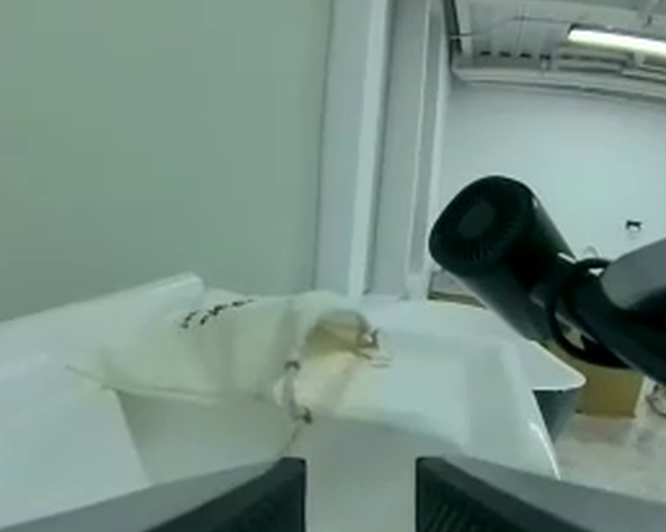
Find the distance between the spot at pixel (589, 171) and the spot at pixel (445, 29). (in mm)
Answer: Between the spot at pixel (589, 171) and the spot at pixel (445, 29), the distance is 2257 millimeters.
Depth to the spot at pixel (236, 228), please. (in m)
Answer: Along the camera's viewing axis, the spot at pixel (236, 228) is 0.934 meters out.
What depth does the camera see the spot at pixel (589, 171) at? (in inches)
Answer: From the viewpoint of this photo, the spot at pixel (589, 171) is 147.1 inches away.
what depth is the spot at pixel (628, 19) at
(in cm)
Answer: Looking through the camera, the spot at pixel (628, 19) is about 231.5 centimeters away.
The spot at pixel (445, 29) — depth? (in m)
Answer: From the viewpoint of this photo, the spot at pixel (445, 29) is 2.968 meters away.
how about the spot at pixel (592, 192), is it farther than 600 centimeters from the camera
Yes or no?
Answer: no
